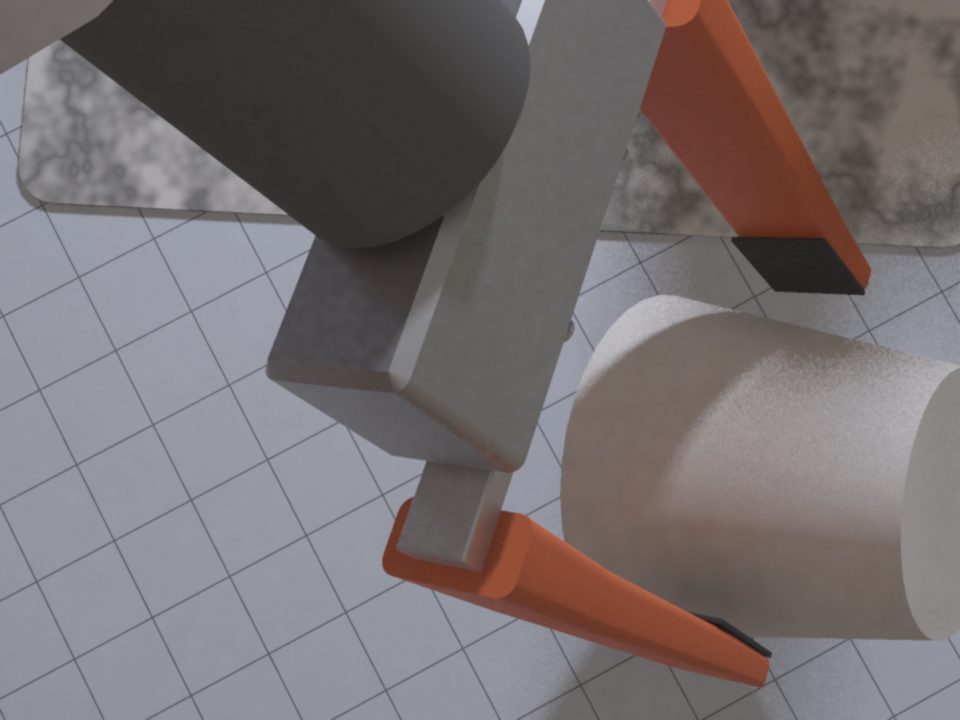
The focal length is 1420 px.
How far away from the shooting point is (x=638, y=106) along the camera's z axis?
0.249m

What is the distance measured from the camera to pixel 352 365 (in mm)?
211

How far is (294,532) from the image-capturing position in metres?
0.420

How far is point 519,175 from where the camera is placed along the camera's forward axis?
22.4cm

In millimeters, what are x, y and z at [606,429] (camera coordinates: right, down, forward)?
(29, 16, 329)

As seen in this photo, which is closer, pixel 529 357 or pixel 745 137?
pixel 529 357

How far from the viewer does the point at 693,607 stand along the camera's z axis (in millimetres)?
330

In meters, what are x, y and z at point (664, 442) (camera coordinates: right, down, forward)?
(0.042, 0.019, 0.321)

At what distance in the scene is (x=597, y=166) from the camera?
24.1cm

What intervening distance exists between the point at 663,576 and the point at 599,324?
11.8cm

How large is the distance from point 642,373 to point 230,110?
16.4 centimetres

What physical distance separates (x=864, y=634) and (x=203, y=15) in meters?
0.214

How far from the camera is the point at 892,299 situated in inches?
16.91

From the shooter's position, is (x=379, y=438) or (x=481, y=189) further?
(x=379, y=438)

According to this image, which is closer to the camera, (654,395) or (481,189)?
(481,189)

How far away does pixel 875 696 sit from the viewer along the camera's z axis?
0.414m

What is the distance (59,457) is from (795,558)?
22.6cm
